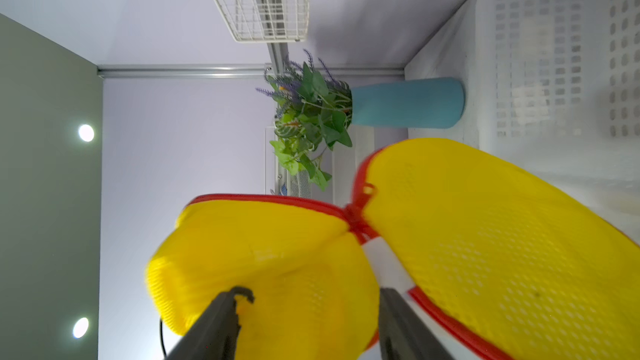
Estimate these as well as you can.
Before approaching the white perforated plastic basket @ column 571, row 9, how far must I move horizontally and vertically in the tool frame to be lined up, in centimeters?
28.4 cm to the right / 10.2 cm up.

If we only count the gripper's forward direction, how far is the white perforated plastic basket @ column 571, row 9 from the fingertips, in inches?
9.7 in.

